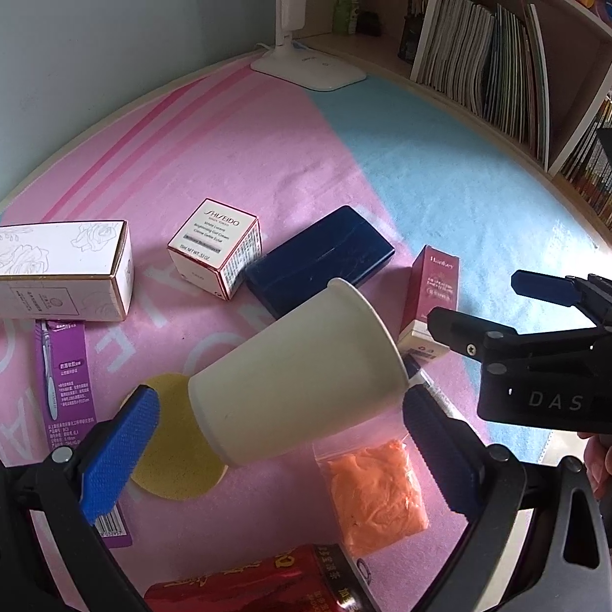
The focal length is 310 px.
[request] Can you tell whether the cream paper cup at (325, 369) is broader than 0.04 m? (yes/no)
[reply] Yes.
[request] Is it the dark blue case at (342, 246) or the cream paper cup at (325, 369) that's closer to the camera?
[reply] The cream paper cup.
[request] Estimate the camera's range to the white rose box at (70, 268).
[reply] 14.3 cm.
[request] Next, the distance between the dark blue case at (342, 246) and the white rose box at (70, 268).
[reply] 16.8 cm.
